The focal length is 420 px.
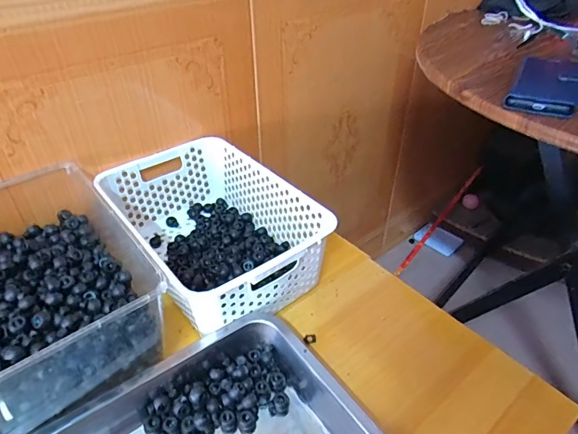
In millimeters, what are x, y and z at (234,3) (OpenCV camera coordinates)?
(-79, -308, 605)

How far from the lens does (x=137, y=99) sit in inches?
22.91

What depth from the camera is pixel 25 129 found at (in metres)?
0.512

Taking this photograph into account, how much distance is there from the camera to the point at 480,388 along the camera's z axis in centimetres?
44.8

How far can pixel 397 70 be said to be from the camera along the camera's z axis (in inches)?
35.29

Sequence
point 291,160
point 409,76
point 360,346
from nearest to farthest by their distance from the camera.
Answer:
point 360,346 < point 291,160 < point 409,76

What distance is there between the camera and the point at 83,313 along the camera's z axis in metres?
0.436

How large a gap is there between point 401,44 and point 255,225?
516mm

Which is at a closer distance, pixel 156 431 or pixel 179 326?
pixel 156 431

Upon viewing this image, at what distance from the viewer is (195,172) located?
68.1cm

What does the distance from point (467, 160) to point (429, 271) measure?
1.160 feet

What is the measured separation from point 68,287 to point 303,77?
51.3cm

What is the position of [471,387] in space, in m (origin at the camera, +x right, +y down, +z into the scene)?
(0.197, 0.184, 0.452)

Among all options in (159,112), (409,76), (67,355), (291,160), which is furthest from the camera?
(409,76)

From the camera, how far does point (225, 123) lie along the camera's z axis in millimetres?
695

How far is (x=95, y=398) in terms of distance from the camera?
1.359 ft

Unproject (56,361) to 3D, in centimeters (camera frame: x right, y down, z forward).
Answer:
(-21.7, 13.5, 39.2)

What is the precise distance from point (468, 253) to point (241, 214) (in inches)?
36.76

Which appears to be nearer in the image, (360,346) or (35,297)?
(35,297)

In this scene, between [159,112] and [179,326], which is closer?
[179,326]

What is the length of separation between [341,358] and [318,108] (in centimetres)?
49.4

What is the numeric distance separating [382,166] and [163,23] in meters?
0.649

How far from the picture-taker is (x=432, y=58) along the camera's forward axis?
24.50 inches
